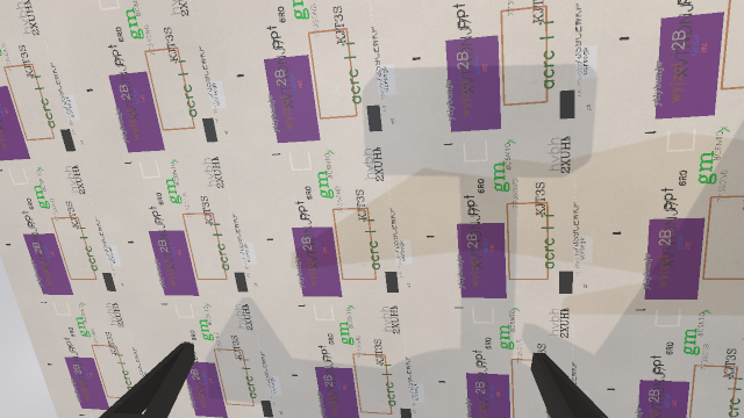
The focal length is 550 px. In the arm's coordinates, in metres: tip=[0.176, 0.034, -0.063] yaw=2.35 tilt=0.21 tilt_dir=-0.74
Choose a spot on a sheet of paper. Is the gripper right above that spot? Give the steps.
Sheet of paper: pixel (378, 202)
Where the gripper would land: (387, 294)
Offset right in the image ≈ -0.004 m
Offset up in the image ≈ 0.031 m
Image right, in the arm's axes = (cos(yaw), sin(yaw)) = (cos(2.35), sin(2.35)) = (-0.703, 0.711)
Image up, in the arm's axes = (-sin(yaw), cos(yaw)) = (-0.711, -0.703)
Move = offset right × image right + offset up × image up = -0.004 × (-0.703, 0.711) + 0.031 × (-0.711, -0.703) = (-0.019, -0.025) m
Goal = tip + move = (0.176, 0.034) + (-0.019, -0.025) = (0.157, 0.009) m
Distance to move = √((-0.019)² + (-0.025)²) = 0.031 m
Lined up (within 0.02 m)? 0.031 ≥ 0.02, so no
